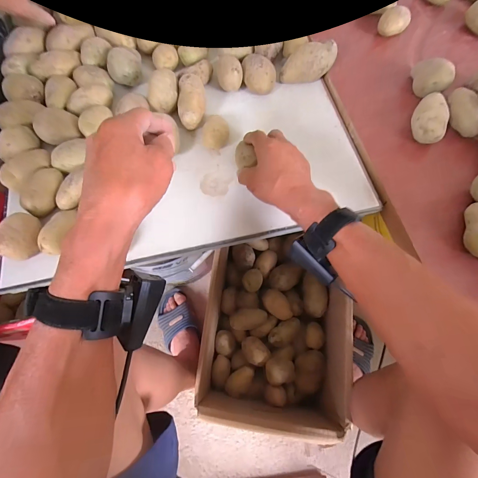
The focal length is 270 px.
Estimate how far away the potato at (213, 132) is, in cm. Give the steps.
Edges: (215, 114), (215, 150)
True span: about 6.1 cm
Span in pixels = 150 - 114 = 36 px
Depth = focal length * true span / span in pixels = 270 * 6.1 / 36 = 45.8 cm
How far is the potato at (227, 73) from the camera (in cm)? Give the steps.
Edges: (229, 54), (229, 92)
True span: about 6.9 cm
Span in pixels = 92 - 54 = 38 px
Depth = focal length * true span / span in pixels = 270 * 6.9 / 38 = 49.0 cm
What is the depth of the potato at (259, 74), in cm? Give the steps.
Edges: (259, 54), (259, 95)
True span: about 7.7 cm
Span in pixels = 95 - 54 = 41 px
Depth = focal length * true span / span in pixels = 270 * 7.7 / 41 = 50.7 cm
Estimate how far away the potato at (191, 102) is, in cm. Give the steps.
Edges: (191, 73), (191, 130)
True span: about 10.0 cm
Span in pixels = 130 - 73 = 57 px
Depth = focal length * true span / span in pixels = 270 * 10.0 / 57 = 47.4 cm
